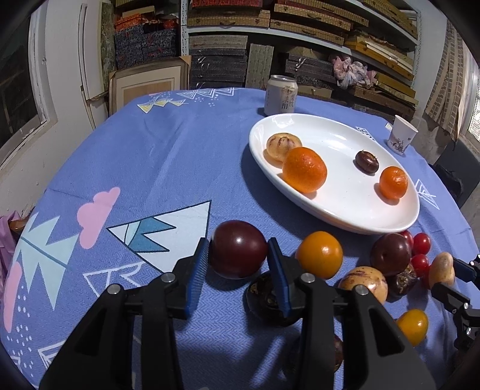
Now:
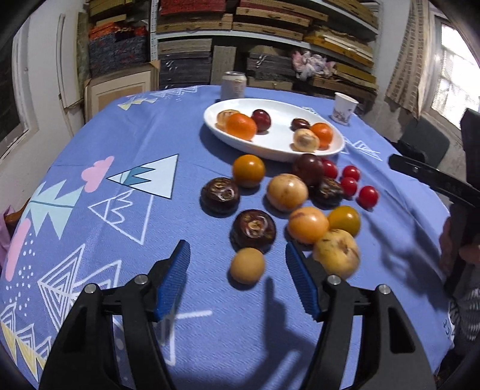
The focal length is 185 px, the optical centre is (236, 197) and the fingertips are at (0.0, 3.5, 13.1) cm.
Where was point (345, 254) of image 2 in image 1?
out of view
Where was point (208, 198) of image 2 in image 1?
[261, 313]
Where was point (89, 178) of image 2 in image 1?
[86, 223]
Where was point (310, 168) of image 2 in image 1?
[398, 259]
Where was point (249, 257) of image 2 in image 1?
out of view
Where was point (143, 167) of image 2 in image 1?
[158, 221]
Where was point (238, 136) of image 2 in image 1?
[303, 191]
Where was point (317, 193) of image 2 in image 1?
[392, 286]
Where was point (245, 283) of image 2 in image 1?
out of view
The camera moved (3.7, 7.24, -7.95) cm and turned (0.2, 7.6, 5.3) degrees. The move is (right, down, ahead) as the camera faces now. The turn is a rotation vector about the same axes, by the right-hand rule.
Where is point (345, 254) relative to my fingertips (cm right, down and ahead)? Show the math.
In image 1: out of view, so can't triangulate
Estimated depth: about 12.4 cm
Right of the camera: about 8.6 cm
Down from the camera: about 4.5 cm
Offset = (right, down, depth) - fingertips = (8.6, 4.5, 12.4) - (0.0, 3.5, 13.1) = (8.6, 1.0, -0.7) cm
Is that point where the fingertips would close? no
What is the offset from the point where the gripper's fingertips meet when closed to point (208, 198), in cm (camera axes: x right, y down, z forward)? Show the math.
In image 1: (261, 313)
Lens distortion: too large to triangulate
Estimated depth: about 18.2 cm
Right of the camera = (x - centre x) * depth / focal length = (208 - 236) * 18.2 / 185 = -2.8 cm
Down from the camera = (y - centre y) * depth / focal length = (198 - 197) * 18.2 / 185 = 0.1 cm
Offset = (right, down, depth) - fingertips = (-2.8, 0.1, 18.2) - (0.0, 3.5, 13.1) = (-2.8, -3.4, 5.1) cm
Is that point where the fingertips would close? no
